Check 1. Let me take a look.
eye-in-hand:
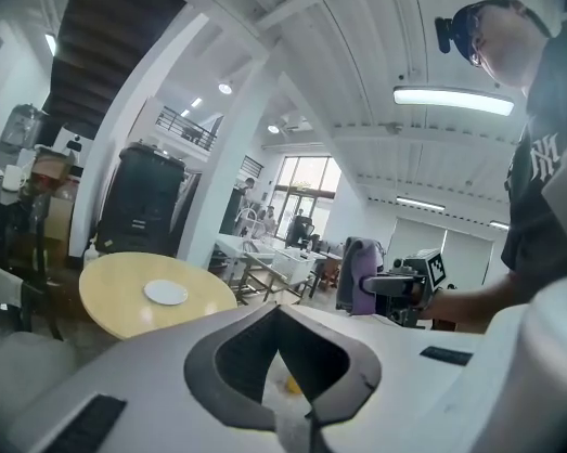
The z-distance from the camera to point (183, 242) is 4 feet.
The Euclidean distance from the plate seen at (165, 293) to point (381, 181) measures 14 feet.
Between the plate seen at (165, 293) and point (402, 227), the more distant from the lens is point (402, 227).
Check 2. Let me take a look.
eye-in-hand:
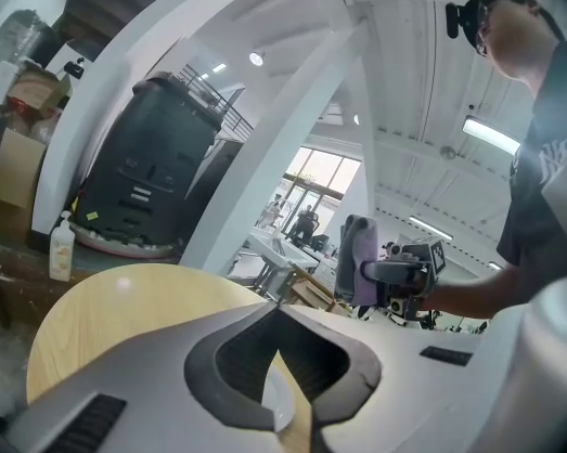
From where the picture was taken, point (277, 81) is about 15 feet away.
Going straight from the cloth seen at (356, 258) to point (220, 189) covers 3 feet.
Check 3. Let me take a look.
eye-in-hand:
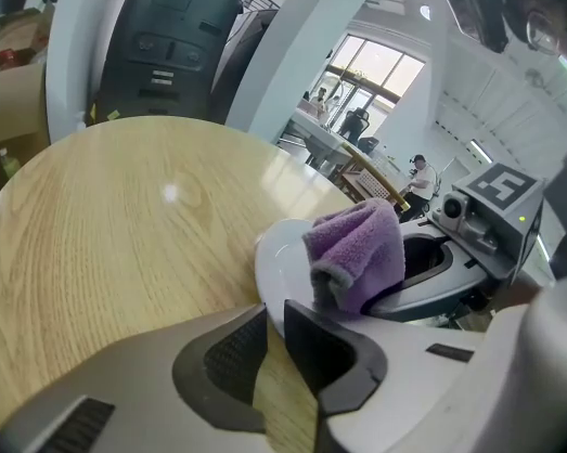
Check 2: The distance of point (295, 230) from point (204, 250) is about 10 feet.
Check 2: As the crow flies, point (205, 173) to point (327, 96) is 4 feet.
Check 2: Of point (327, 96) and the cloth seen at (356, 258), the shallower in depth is the cloth seen at (356, 258).
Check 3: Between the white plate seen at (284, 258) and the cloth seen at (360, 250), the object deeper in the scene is the white plate.
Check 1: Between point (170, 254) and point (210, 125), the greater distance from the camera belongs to point (210, 125).
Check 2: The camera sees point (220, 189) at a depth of 3 feet.
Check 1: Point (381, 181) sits 12 feet from the camera.
